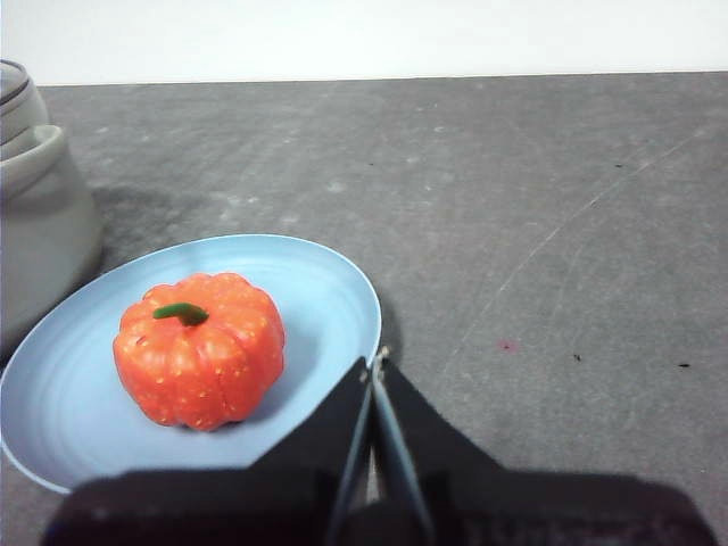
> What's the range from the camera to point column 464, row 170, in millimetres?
472 millimeters
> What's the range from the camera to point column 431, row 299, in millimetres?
327 millimeters
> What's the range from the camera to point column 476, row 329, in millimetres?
302 millimeters
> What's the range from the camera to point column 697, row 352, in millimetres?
273 millimeters
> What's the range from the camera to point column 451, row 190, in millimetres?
443 millimeters
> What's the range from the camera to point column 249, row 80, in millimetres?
784 millimeters
